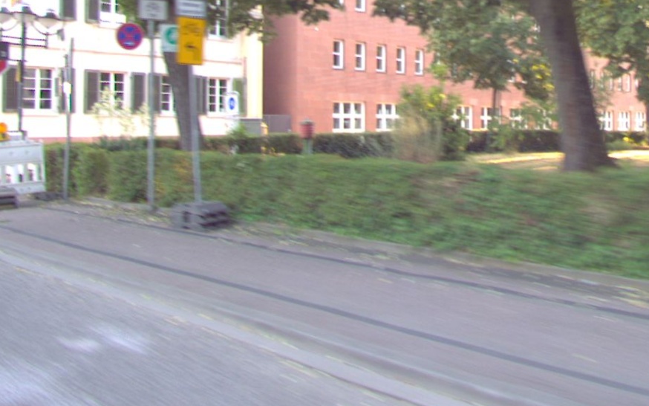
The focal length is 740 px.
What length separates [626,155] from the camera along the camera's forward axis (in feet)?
36.9

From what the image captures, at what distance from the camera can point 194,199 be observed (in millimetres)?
11480

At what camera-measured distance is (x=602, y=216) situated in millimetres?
6241

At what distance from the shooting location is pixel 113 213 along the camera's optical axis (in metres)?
12.4

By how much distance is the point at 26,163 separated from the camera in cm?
1498

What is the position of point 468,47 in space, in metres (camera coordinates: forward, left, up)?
(23.99, -4.81, 5.01)

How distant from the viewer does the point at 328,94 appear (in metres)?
36.5

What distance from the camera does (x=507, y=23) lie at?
74.2 ft

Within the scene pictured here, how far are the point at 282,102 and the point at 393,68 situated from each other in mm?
6833

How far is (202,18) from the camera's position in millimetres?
10166

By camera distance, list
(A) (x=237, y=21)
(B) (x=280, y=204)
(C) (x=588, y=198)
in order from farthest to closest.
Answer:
1. (A) (x=237, y=21)
2. (B) (x=280, y=204)
3. (C) (x=588, y=198)

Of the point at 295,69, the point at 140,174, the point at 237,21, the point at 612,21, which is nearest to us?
the point at 140,174

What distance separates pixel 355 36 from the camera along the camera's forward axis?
37443mm

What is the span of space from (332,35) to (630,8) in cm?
1438

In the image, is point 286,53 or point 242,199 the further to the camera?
point 286,53

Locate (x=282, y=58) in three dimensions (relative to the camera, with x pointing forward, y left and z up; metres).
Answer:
(36.04, 2.00, 6.79)

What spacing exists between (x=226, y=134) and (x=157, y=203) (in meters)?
9.94

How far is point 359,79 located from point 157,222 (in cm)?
2759

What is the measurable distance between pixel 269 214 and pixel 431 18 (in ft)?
33.9

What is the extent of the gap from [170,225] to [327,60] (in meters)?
26.8

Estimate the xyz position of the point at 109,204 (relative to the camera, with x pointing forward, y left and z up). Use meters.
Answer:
(13.35, 3.56, 0.01)

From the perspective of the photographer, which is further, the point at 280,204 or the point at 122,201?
the point at 122,201

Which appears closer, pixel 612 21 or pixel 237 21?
pixel 612 21
